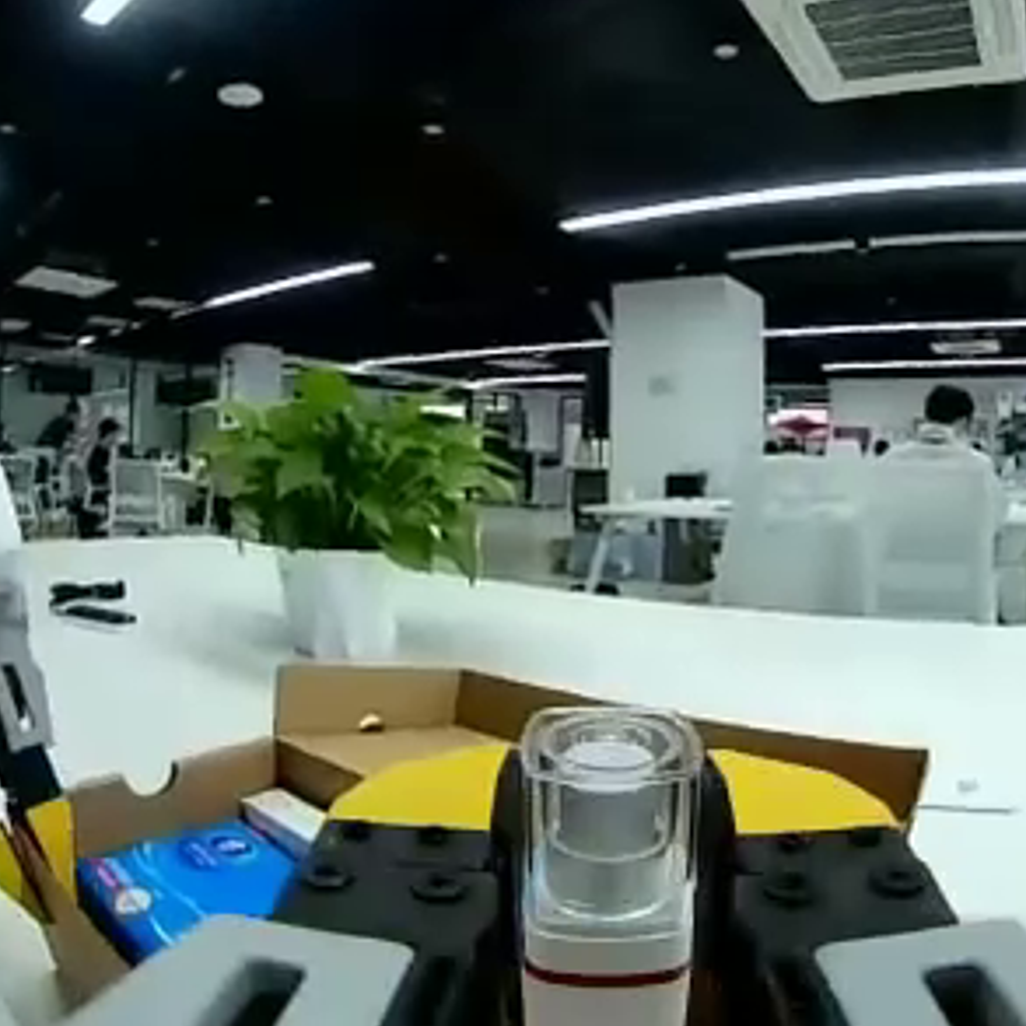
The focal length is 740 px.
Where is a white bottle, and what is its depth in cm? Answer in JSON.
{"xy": [604, 989], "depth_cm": 9.0}
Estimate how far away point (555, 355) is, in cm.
488.0
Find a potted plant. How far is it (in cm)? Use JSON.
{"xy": [344, 484], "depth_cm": 77.4}
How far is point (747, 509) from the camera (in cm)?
128.9
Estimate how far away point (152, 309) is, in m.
4.92
